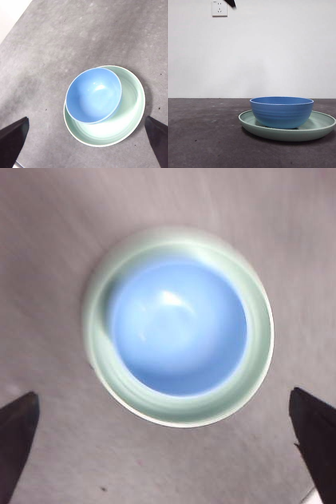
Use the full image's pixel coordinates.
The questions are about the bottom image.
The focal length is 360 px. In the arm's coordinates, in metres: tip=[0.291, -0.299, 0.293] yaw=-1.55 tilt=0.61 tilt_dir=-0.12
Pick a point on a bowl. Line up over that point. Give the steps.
Bowl: pixel (175, 326)
Going straight down, the gripper lands at: (143, 400)
Error right in the picture ≈ 0.035 m
Error up in the picture ≈ 0.079 m
Picture right, in the arm's axes = (cos(yaw), sin(yaw)) = (cos(-1.55), sin(-1.55)) = (0.021, -1.000)
Picture up, in the arm's axes = (-sin(yaw), cos(yaw)) = (1.000, 0.021)
Move = error right * picture right + error up * picture up = 0.035 * (0.021, -1.000) + 0.079 * (1.000, 0.021) = (0.080, -0.033) m
New position = tip + move = (0.291, -0.299) + (0.080, -0.033) = (0.371, -0.332) m
Length of the move = sqrt(0.080^2 + (-0.033)^2) = 0.087 m
Lined up before the move (within 0.02 m)? 0.087 >= 0.02, so no
